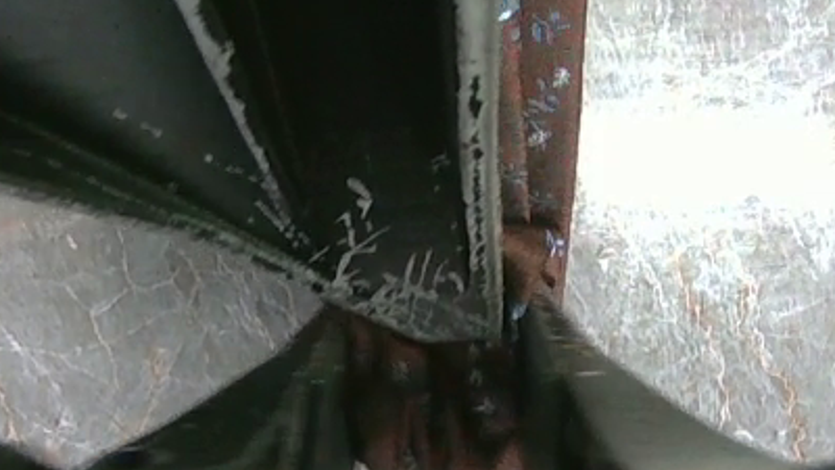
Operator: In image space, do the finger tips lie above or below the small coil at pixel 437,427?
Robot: above
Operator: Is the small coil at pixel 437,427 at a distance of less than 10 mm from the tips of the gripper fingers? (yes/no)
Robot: no
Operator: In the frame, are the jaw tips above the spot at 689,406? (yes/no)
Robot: yes
